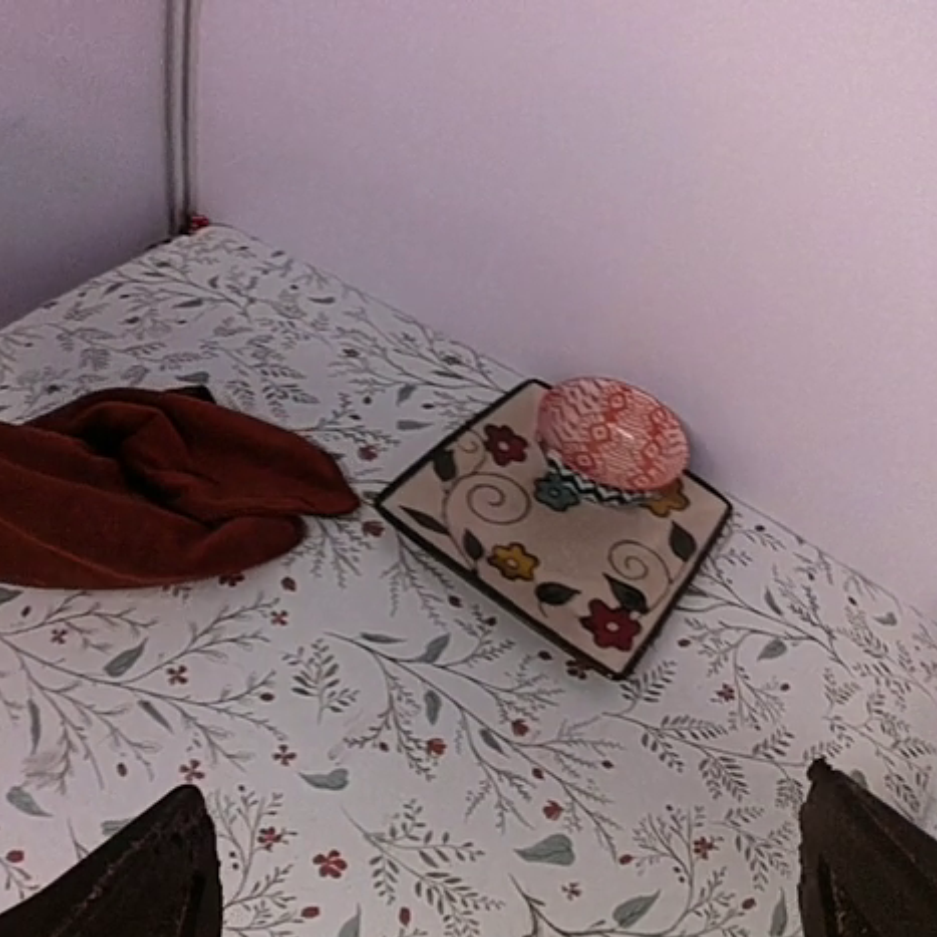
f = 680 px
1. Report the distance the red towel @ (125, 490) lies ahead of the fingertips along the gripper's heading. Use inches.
Roughly 12.4 in.
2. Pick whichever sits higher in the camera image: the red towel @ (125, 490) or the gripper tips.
The red towel @ (125, 490).
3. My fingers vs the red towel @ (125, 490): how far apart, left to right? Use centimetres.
Left: 25.7 cm.
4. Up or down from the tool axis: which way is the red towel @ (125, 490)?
Down.
